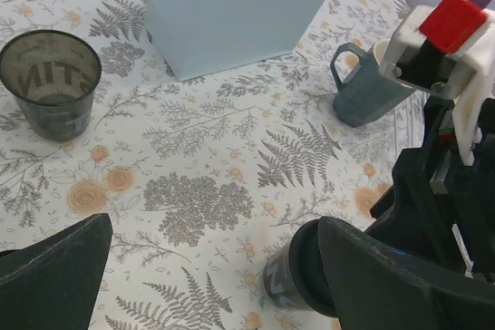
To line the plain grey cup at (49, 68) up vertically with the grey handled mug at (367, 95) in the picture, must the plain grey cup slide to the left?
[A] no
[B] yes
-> A
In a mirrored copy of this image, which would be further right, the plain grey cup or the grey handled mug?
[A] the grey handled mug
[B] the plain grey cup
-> B
